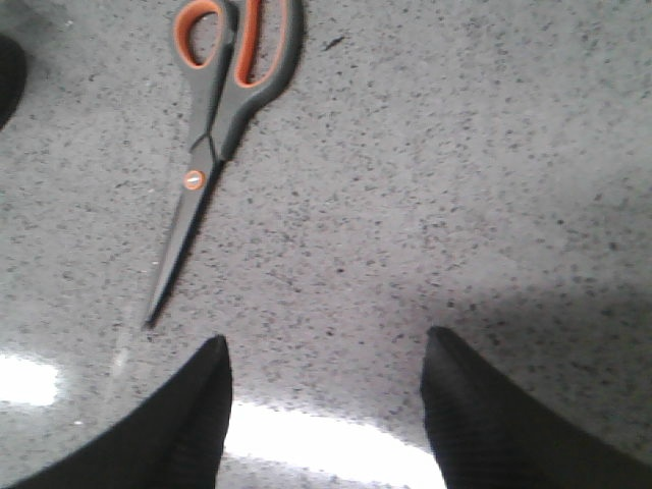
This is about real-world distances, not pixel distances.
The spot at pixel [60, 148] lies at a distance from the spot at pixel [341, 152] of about 7.1 in.
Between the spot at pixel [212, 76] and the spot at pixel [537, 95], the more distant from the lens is the spot at pixel [212, 76].
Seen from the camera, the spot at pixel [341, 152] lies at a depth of 9.7 in.
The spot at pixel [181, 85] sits 11.4 in from the camera.
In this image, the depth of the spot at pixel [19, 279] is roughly 11.5 in.
